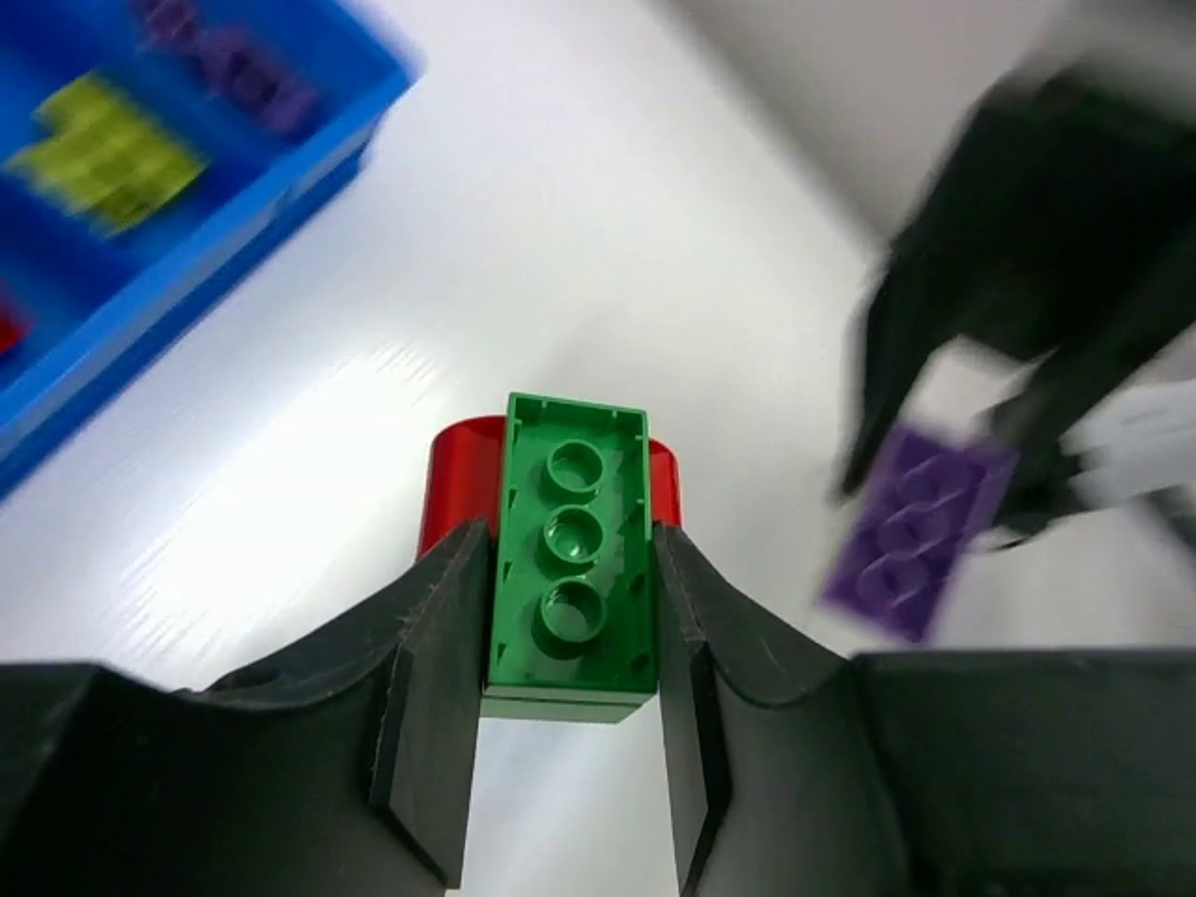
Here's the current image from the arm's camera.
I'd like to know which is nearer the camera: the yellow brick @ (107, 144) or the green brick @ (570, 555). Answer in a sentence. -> In this photo, of the yellow brick @ (107, 144) and the green brick @ (570, 555), the one closer to the camera is the green brick.
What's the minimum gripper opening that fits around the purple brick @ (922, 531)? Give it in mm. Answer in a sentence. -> In reality, the purple brick @ (922, 531) is 28 mm wide.
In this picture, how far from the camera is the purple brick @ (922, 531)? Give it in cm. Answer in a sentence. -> Measured from the camera, the purple brick @ (922, 531) is 20.4 cm away.
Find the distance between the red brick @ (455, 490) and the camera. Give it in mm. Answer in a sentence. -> The red brick @ (455, 490) has a depth from the camera of 163 mm.
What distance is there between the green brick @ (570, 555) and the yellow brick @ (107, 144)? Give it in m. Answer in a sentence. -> The segment joining the green brick @ (570, 555) and the yellow brick @ (107, 144) has a length of 0.344 m.
